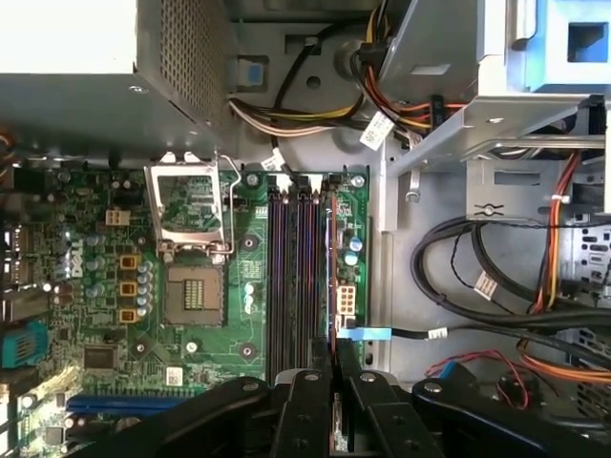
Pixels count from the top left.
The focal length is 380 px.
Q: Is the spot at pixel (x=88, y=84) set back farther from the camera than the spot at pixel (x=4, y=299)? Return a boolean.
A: false
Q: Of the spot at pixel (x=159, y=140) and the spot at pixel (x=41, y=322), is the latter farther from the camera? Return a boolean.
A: true
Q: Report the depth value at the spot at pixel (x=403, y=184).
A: 26.9 cm
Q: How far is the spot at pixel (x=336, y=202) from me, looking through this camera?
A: 25.7 cm
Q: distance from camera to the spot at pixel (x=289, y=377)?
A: 12.1 cm
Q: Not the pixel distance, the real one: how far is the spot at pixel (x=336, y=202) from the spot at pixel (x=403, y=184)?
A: 5.2 cm
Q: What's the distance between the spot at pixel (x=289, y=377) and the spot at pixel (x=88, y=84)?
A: 11.9 cm
